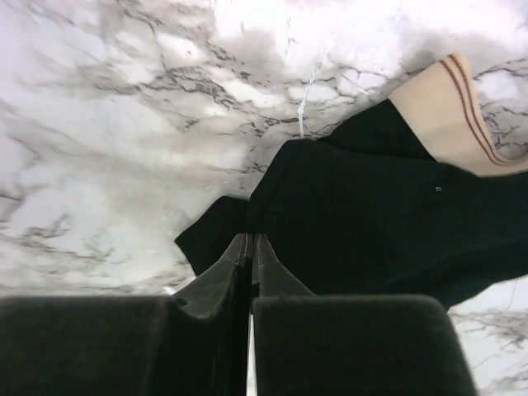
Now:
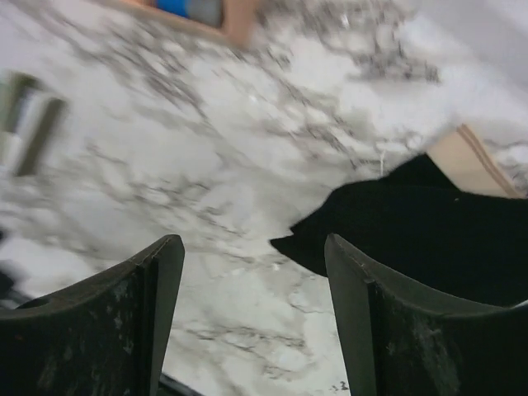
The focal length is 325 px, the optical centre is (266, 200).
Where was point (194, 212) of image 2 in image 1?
[12, 239]
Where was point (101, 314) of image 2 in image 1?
on the gripper
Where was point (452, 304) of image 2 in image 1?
on the gripper
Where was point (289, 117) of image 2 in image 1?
[129, 57]
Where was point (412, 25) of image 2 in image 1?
out of view
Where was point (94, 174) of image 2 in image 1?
out of view
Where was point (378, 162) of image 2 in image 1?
[295, 120]
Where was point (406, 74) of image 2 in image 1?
out of view
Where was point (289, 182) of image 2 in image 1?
[157, 171]
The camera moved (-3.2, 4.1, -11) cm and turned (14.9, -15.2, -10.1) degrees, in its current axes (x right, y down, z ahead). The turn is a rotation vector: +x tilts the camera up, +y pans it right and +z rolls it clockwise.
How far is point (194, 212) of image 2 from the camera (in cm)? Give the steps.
In image 1: (12, 239)
Lens distortion: small
Corrected for the turn = (12, 239) rotated by (-14.9, 15.2, 10.1) degrees = (112, 282)
Parallax in x = 112 − 194 = -82 px
Pixels from centre = 112 − 266 = -154 px
Depth = (focal length × move right − pixels from centre × move ahead) / parallax = (325 × (-3.2) − (-154) × (-11)) / (-82) = (-1040 − 1694) / (-82) = -2734 / (-82) = 33.3 cm
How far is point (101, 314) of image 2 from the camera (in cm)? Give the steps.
In image 1: it moves with the camera, so can't triangulate
Depth by eye ≈ 7.7 cm
